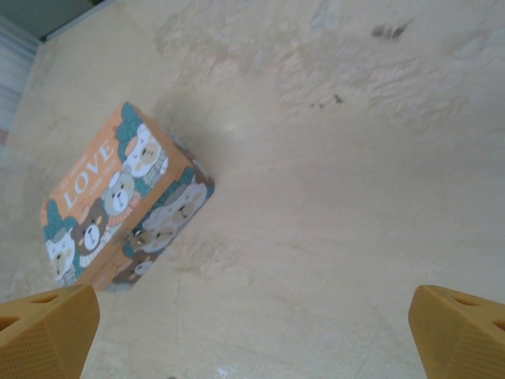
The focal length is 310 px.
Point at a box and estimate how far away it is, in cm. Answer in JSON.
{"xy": [136, 187], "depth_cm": 28.5}
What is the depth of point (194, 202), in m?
0.322
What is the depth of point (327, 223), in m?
0.258
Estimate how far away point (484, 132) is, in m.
0.218
